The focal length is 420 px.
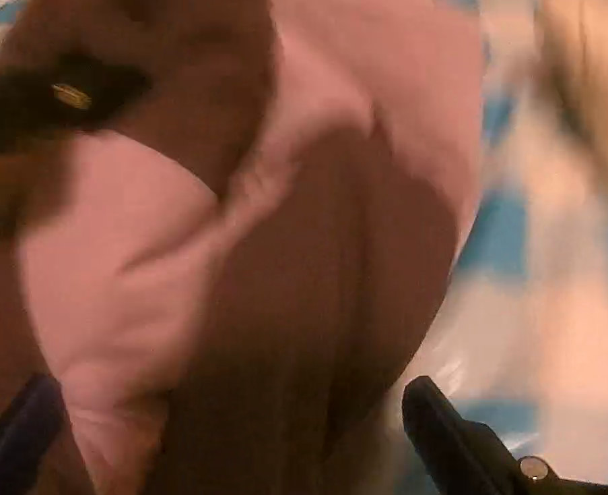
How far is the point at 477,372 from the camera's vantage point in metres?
0.196

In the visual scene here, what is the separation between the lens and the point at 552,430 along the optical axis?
179mm

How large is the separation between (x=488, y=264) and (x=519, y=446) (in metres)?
0.103

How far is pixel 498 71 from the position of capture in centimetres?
32.7

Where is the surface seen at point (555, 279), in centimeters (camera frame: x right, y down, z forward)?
(15.6, 1.7, 22.1)

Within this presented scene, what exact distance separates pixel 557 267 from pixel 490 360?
0.080m

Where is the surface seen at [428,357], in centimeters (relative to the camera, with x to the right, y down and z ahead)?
(6.5, 5.5, 20.1)

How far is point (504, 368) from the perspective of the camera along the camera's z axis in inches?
7.72

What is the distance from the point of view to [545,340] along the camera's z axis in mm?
203

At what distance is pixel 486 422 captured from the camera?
183 mm

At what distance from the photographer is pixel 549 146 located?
273 mm

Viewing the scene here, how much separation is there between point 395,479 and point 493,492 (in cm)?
11.7

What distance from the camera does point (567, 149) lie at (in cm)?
27.2

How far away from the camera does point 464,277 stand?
0.223 metres

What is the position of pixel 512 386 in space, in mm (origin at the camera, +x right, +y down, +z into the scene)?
(113, 70, 192)

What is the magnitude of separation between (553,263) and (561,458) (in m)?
0.115
